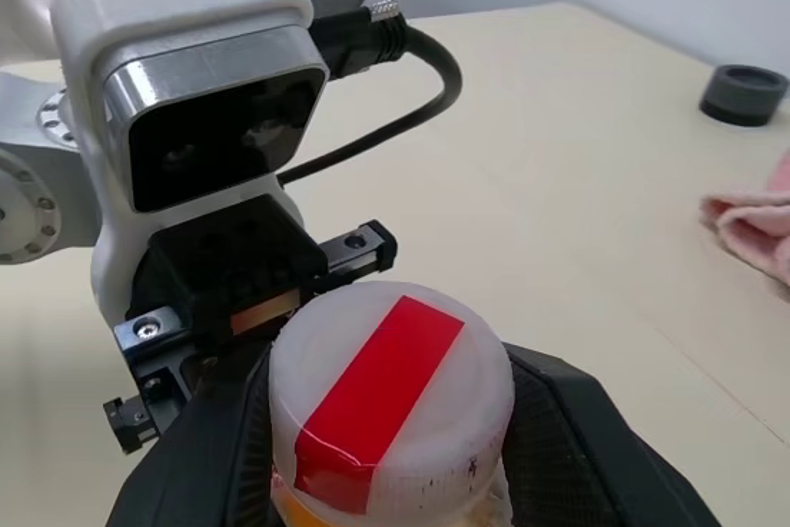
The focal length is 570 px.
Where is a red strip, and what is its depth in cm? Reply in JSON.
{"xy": [342, 441], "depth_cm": 8.0}
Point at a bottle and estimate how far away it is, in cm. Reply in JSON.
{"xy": [391, 380], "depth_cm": 8.6}
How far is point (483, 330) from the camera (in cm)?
9.2
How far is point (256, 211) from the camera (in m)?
0.156
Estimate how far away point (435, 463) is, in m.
0.079
